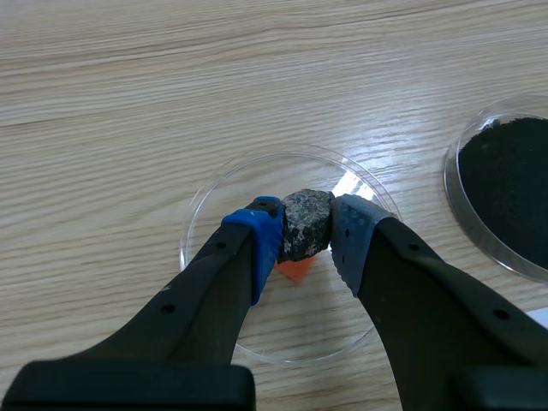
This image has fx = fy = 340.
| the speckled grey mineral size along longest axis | 0.028 m. |
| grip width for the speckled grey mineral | 0.019 m. |
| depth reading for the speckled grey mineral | 0.133 m. |
